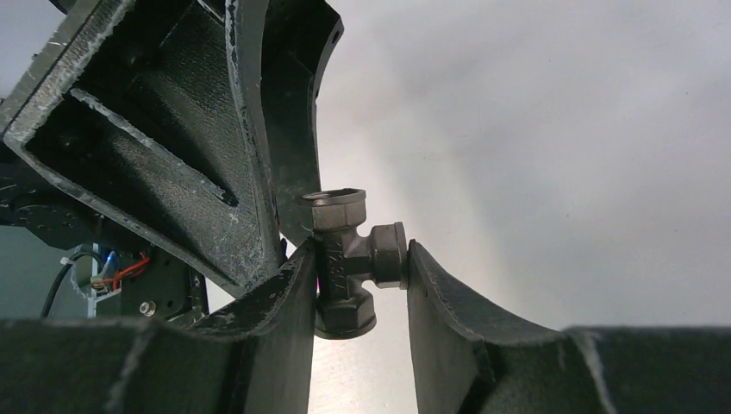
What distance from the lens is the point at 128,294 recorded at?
346 mm

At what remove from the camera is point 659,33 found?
291mm

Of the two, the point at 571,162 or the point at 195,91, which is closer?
the point at 195,91

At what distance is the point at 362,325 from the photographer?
0.135m

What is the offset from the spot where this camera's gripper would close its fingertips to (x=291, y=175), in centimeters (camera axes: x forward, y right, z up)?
(3.8, -3.7, 3.3)

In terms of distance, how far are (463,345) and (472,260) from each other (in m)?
0.219

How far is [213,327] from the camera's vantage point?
71 mm

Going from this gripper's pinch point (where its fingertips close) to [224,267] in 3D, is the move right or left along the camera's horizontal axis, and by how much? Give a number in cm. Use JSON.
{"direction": "left", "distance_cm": 4.3}

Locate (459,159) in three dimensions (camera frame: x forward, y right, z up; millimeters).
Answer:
(304, 74, 39)

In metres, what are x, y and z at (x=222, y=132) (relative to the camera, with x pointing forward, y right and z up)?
(0.107, -0.042, 0.022)

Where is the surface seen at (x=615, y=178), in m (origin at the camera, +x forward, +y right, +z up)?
(0.261, 0.174, 0.020)

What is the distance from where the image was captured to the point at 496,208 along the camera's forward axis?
27.9cm

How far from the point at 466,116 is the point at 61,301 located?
438 millimetres

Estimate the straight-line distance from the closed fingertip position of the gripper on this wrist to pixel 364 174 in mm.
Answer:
183

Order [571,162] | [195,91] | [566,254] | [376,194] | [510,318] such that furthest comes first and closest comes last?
[376,194] → [571,162] → [566,254] → [195,91] → [510,318]

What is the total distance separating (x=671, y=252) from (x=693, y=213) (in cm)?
3.1

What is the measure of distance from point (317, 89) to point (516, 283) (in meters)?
0.183

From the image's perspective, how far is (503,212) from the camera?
27.6 cm

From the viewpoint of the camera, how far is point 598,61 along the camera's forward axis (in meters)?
0.298

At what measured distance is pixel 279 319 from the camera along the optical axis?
0.077 metres

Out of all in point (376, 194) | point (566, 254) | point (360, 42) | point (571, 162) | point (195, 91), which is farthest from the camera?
point (360, 42)

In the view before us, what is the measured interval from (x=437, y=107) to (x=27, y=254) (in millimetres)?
482

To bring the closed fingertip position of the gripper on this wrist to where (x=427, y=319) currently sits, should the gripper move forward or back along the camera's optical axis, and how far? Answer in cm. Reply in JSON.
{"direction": "back", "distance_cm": 5.6}

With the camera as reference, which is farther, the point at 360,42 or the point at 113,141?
the point at 360,42

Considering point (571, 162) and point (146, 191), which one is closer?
point (146, 191)

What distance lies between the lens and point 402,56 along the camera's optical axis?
364 mm

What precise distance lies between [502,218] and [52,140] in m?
0.256
